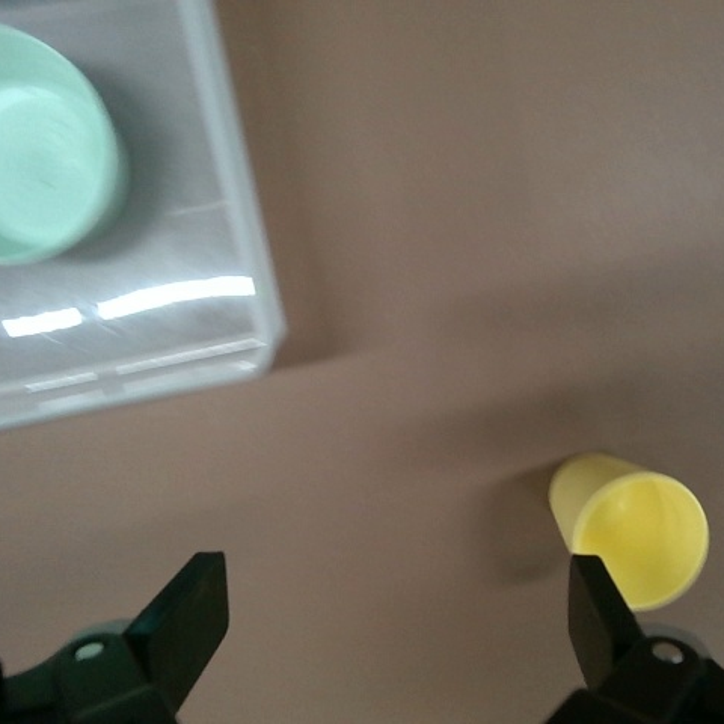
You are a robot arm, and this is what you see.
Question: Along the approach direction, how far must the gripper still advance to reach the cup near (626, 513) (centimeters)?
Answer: 21.9 centimeters.

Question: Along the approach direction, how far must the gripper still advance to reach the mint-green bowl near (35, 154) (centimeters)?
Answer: 19.4 centimeters.

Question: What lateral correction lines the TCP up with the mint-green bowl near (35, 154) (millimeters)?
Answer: 227 millimeters to the left.

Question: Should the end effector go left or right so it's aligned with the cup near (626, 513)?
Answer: Right.

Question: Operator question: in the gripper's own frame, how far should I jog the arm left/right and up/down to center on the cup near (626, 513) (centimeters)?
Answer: 13.7 centimeters to the right, then 5.3 centimeters down.

